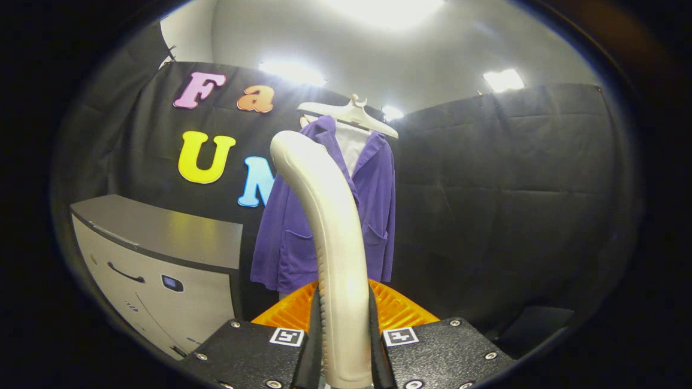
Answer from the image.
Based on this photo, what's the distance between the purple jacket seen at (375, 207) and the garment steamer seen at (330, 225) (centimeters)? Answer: 52.0 centimeters.
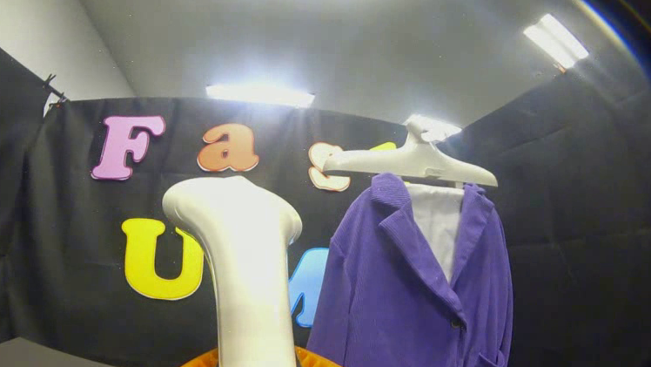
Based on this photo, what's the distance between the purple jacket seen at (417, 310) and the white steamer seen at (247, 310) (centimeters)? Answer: 37.1 centimeters.
